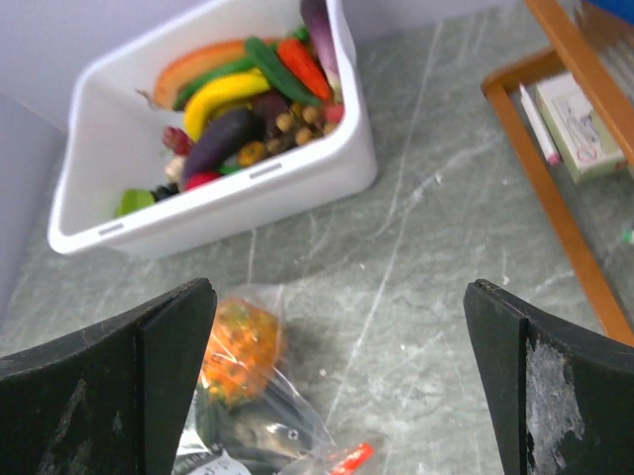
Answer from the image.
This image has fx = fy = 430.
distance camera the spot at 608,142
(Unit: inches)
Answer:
Approx. 15.1 in.
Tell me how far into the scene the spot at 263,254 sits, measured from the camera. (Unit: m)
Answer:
Approx. 0.589 m.
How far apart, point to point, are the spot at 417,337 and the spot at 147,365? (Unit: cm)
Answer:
Approx. 39.0 cm.
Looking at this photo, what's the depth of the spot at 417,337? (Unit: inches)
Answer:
Approx. 18.0 in.
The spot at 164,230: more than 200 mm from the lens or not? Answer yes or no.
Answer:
Yes.
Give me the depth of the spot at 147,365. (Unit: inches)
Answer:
Approx. 4.1 in.
